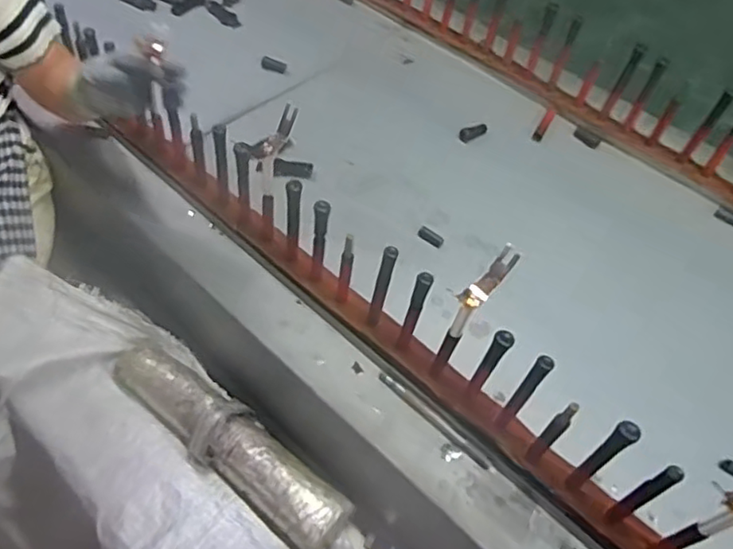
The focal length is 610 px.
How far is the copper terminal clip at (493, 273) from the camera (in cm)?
64.5
